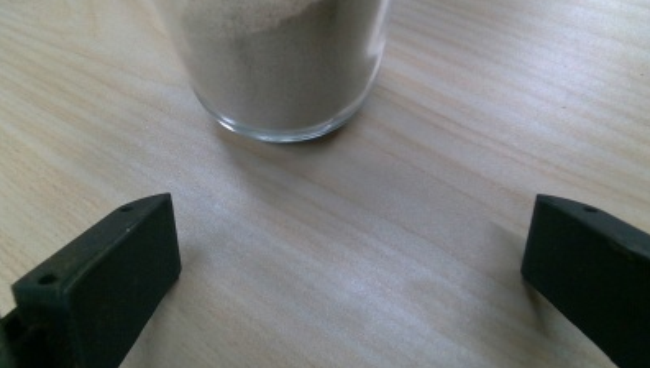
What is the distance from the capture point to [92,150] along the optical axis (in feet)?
0.448

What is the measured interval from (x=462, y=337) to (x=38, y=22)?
0.752ft

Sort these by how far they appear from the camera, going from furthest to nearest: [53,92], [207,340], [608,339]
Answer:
[53,92] > [207,340] > [608,339]

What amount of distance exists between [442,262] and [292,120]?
0.070m

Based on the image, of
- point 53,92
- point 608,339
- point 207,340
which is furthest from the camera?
point 53,92

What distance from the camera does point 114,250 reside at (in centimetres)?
6.5

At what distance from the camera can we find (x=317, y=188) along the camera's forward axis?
13.2cm

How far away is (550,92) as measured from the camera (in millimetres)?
157

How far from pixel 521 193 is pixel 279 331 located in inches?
3.91

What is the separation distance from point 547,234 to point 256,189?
9.1 cm

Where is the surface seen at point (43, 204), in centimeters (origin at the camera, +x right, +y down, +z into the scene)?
(-10.2, 0.7, 12.6)

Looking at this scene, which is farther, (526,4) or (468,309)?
(526,4)

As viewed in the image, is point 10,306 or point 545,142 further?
point 545,142

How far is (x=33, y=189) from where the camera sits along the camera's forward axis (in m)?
0.128

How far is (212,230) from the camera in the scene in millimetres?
123

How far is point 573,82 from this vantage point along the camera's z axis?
0.160m

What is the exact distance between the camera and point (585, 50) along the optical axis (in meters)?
0.170

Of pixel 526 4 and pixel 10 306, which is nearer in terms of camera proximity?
pixel 10 306

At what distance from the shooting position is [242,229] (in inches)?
4.87

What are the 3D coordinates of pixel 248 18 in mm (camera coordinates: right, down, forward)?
(-18, -40, 85)

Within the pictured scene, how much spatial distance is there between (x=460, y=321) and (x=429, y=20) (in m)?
0.140

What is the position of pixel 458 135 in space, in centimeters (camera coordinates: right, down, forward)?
(5.4, -2.0, 14.5)

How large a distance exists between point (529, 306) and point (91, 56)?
0.666ft
